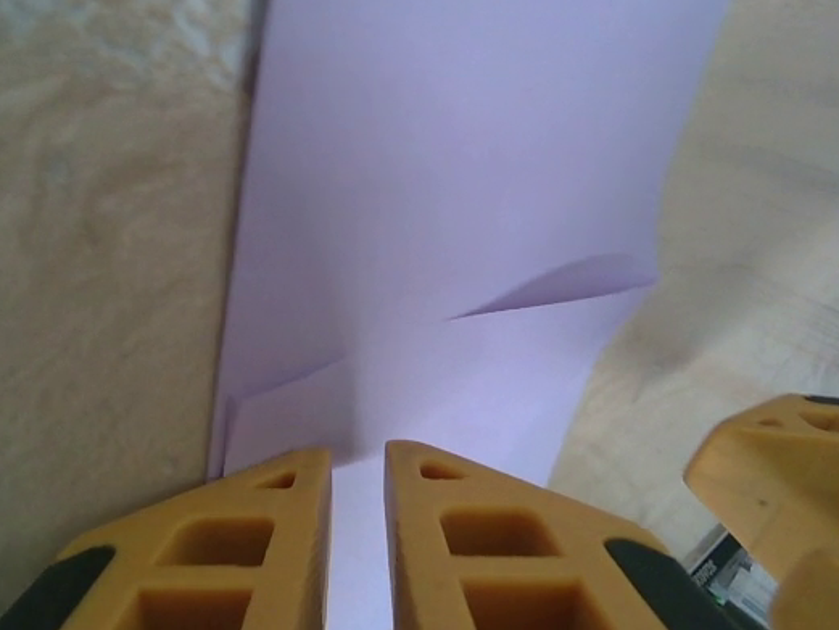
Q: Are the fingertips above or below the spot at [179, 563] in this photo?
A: above
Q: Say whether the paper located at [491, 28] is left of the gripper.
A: no
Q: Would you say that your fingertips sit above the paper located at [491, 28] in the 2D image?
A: no
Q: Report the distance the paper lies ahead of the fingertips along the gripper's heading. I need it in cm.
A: 1.4 cm
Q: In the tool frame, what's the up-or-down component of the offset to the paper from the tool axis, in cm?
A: 6.1 cm up
